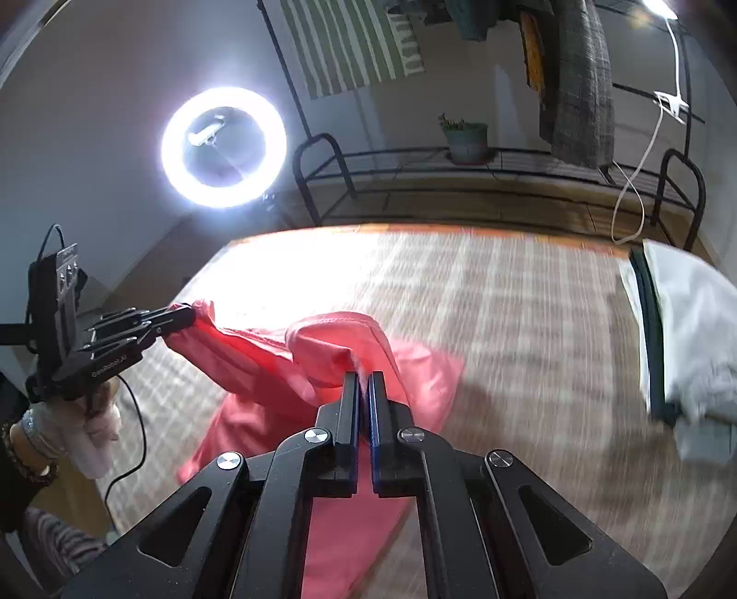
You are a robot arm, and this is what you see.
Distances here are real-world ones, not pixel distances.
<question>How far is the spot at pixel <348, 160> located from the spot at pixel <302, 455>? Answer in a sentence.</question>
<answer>That's roughly 1.452 meters.</answer>
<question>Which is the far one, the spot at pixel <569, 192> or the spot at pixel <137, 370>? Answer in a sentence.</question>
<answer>The spot at pixel <569, 192> is farther.</answer>
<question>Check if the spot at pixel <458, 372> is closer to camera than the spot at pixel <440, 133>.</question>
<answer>yep</answer>
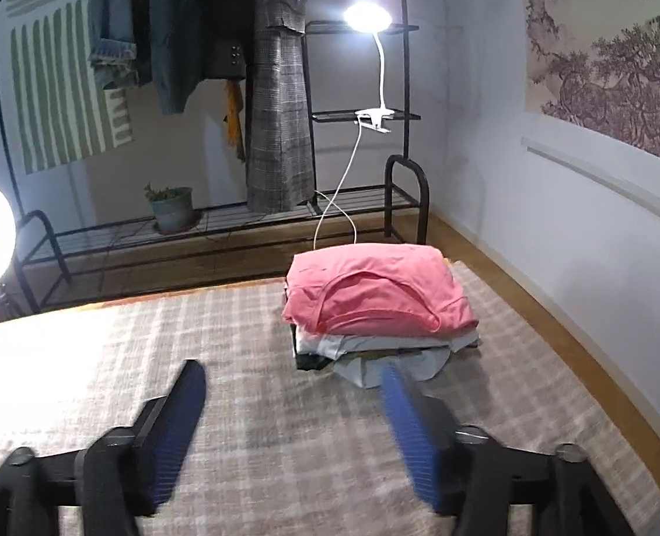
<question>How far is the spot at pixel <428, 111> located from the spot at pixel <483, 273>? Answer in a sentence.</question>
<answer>That's roughly 0.781 meters.</answer>
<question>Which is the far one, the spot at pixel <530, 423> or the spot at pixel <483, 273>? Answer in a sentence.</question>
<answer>The spot at pixel <483, 273> is farther.</answer>
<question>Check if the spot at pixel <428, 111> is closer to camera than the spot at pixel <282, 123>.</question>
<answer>nope</answer>
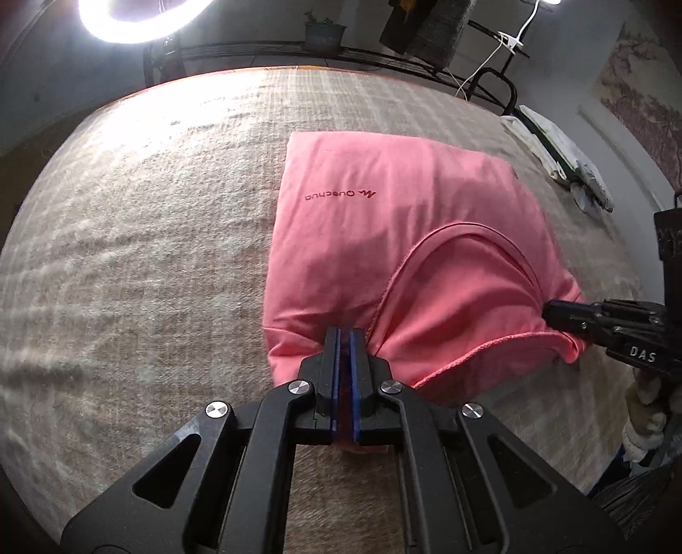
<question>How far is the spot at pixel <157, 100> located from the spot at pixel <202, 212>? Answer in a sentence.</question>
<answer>That's roughly 0.283 meters.</answer>
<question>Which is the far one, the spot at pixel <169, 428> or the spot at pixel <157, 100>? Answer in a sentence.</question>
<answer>The spot at pixel <157, 100> is farther.</answer>
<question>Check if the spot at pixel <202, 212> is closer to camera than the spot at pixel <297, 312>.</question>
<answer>nope</answer>
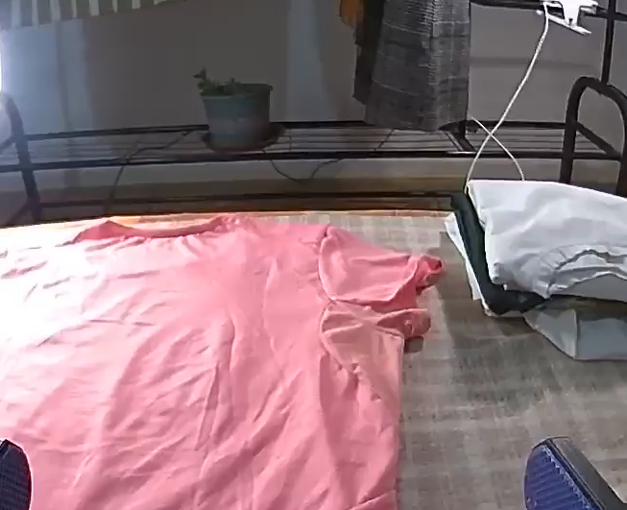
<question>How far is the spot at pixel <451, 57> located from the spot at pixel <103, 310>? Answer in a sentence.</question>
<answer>That's roughly 0.766 meters.</answer>
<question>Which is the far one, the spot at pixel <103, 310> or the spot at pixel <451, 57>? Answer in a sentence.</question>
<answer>The spot at pixel <451, 57> is farther.</answer>
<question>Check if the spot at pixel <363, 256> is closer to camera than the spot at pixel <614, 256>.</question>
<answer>nope</answer>
